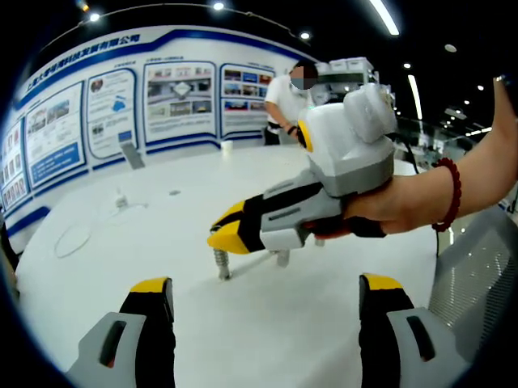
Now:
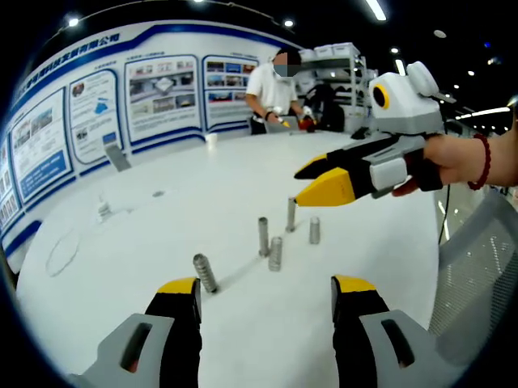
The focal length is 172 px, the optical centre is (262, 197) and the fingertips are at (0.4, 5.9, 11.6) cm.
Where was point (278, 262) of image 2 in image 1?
[286, 258]
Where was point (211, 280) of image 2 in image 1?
[226, 266]
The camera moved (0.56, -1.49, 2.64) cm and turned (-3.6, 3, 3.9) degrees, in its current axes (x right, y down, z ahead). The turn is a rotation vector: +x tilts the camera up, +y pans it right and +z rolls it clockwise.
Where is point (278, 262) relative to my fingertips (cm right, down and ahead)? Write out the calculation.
Same point in image 1: (286, 258)
Lens distortion: small
Corrected for the turn = (286, 258) rotated by (3.6, -3, -3.9) degrees = (280, 244)
Shift in y = 244 - 262 = -18 px
Pixels from centre = 244 - 197 = 47 px
Depth = (focal length * move down - pixels from centre * move ahead) / shift = (172 * (-1.49) - 47 * 2.64) / (-18) = (-256.28 - 124.08) / (-18) = -380.36 / (-18) = 21.1 cm
Right of the camera: about 2.0 cm
Down from the camera: about 8.3 cm
Offset = (right, down, depth) - fingertips = (2.0, 8.3, 21.1) - (0.4, 5.9, 11.6) = (1.6, 2.4, 9.5) cm
Between the fingers? no
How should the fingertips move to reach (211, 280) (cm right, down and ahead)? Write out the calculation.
Same point in image 1: (226, 266)
Lens distortion: too large to triangulate
Estimated depth: about 16.5 cm
Right of the camera: about -5.5 cm
Down from the camera: about 8.9 cm
Offset = (right, down, depth) - fingertips = (-5.5, 8.9, 16.5) - (0.4, 5.9, 11.6) = (-5.9, 3.0, 4.9) cm
Between the fingers? no
